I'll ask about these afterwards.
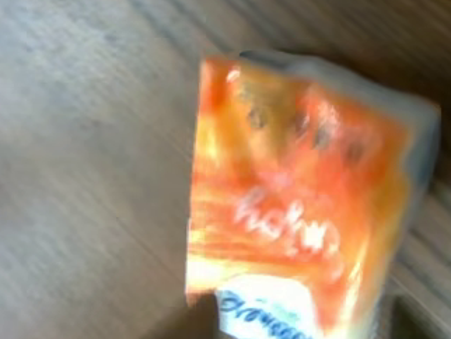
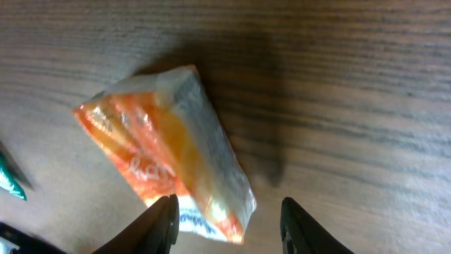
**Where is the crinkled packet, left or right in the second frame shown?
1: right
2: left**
2

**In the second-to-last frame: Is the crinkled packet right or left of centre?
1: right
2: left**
1

